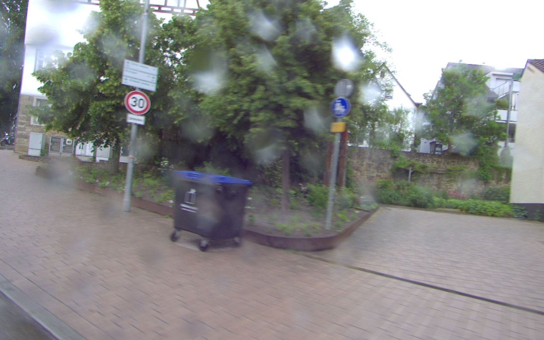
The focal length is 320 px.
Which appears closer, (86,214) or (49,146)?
(86,214)

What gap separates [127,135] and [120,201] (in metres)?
3.22

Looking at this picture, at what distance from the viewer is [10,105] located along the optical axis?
3758cm

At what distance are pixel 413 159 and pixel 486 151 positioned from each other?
6497mm

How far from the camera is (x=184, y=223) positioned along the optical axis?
5.92 m

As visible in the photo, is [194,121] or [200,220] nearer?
[200,220]

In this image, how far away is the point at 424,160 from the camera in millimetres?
28480

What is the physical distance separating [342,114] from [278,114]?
4.67 feet

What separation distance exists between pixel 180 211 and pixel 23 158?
68.4ft

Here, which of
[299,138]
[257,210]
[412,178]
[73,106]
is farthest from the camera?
[412,178]

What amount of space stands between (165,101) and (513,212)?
17.3 metres

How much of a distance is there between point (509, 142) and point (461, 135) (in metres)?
7.59

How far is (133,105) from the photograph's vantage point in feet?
28.8

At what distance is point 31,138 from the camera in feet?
69.9

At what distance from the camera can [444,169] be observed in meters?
23.3

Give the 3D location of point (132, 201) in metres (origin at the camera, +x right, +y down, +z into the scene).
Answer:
(-3.99, 0.87, 9.51)

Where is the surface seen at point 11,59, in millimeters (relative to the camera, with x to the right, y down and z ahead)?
(-29761, -12094, 39449)

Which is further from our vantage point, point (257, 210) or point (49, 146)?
point (49, 146)

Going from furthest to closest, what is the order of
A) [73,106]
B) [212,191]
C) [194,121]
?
[73,106] → [194,121] → [212,191]

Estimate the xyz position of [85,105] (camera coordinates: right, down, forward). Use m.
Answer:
(-7.36, -2.45, 13.39)

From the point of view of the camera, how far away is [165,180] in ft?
47.4

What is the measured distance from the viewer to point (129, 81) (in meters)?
8.72

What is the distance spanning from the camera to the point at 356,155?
29.4 meters
